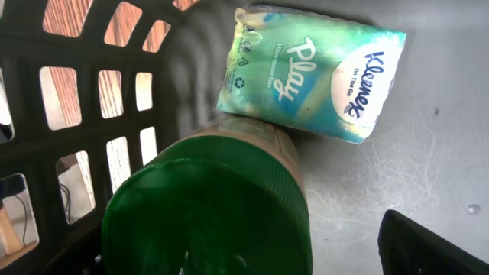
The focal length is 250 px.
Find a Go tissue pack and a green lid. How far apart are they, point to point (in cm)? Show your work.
Go tissue pack: pixel (313, 61), depth ≈ 10.8 cm
Green lid: pixel (206, 217), depth ≈ 6.9 cm
Difference in the image plane ≈ 6.9 cm
Depth difference = 10.8 − 6.9 = 3.9 cm
Total distance = √(difference in the image plane² + depth difference²) = √(6.9² + 3.9²) = 7.9 cm
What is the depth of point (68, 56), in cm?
8.4
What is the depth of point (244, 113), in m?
0.12
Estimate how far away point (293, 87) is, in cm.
11.1
